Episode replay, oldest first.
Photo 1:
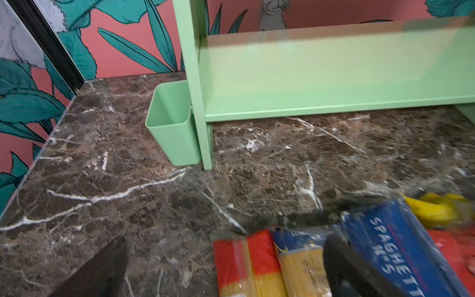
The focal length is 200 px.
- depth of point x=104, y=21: 42.5 cm
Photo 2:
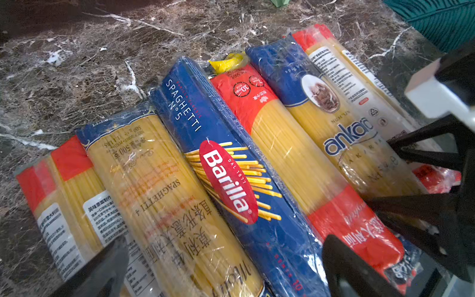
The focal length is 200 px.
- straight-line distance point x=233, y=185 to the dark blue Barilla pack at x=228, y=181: 0.6 cm
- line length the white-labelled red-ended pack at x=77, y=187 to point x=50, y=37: 24.4 cm
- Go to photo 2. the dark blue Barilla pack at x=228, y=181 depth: 19.0 cm
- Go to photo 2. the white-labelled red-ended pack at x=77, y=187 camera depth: 19.1 cm
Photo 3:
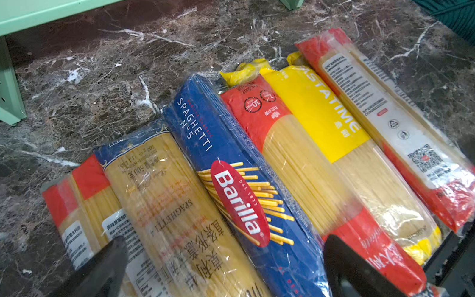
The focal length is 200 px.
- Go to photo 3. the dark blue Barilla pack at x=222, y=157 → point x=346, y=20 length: 41.5 cm
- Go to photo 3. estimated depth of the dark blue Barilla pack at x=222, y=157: 20.2 cm
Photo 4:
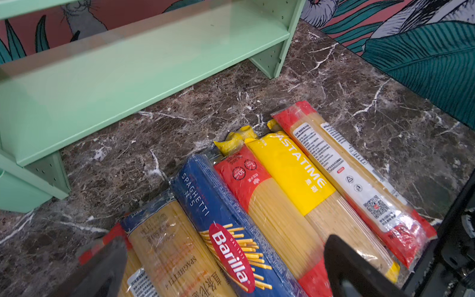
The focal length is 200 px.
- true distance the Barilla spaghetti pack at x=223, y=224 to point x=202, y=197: 4.5 cm
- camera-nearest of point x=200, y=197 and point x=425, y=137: point x=200, y=197
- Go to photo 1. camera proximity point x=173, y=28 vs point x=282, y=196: point x=282, y=196
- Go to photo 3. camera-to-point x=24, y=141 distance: 24.3 cm
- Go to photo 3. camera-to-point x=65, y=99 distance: 26.9 cm
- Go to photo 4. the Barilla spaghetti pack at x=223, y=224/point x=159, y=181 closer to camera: the Barilla spaghetti pack at x=223, y=224
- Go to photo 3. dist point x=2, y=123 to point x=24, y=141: 4.4 cm
